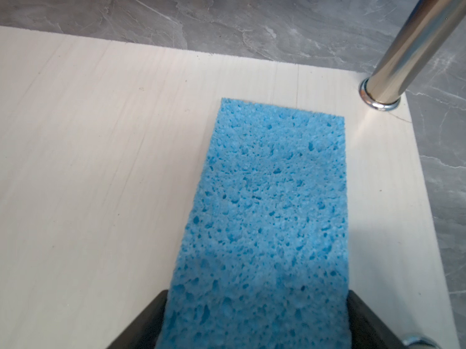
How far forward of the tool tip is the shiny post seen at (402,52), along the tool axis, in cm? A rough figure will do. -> Approximately 8 cm.
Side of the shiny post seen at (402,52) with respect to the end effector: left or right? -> Right.
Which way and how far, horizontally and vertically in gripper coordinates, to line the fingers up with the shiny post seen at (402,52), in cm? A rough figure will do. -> Right 9 cm / up 10 cm.
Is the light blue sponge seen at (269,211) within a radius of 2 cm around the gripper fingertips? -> No.
